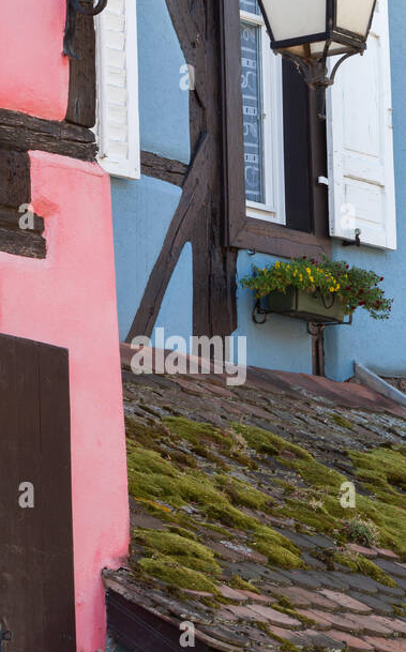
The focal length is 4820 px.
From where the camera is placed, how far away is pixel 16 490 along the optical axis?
13.7 m

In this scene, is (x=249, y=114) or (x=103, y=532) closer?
(x=103, y=532)

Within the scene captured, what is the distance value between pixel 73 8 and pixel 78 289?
873mm

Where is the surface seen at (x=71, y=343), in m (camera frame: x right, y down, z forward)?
(-0.40, 0.05, 14.48)

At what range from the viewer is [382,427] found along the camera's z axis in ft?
65.1

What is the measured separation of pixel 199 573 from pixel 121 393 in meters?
0.87

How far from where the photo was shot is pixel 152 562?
14412 millimetres

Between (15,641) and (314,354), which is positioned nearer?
(15,641)

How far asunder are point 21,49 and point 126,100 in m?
4.26

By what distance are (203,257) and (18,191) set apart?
16.7 ft

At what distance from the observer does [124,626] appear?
552 inches

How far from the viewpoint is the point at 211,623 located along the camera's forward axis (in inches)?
544

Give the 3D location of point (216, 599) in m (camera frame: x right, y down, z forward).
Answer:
(0.04, 0.82, 14.40)

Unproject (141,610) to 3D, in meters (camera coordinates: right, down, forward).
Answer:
(-0.18, 0.82, 13.91)

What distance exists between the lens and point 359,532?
1695cm

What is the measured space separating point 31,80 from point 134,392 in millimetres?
2815

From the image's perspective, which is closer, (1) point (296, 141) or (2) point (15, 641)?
(2) point (15, 641)

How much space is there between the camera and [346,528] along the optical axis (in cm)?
1693

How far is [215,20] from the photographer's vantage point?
19.9 m

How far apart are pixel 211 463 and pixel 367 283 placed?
3771 millimetres

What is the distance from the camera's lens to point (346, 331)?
20.7m
